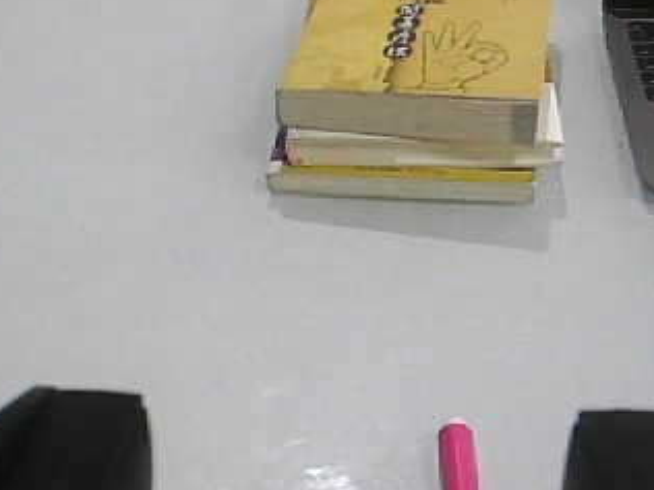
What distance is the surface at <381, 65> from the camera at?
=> About 57.1cm from the camera.
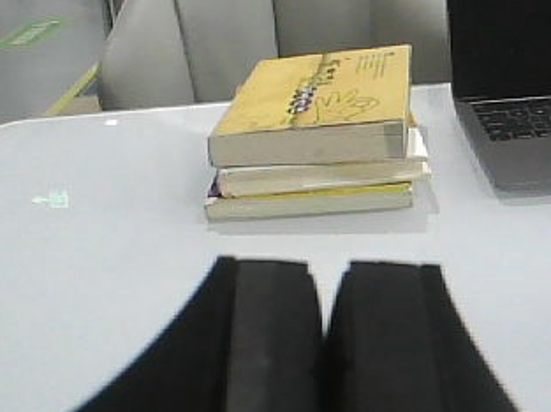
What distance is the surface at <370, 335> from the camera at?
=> About 9.7cm from the camera.
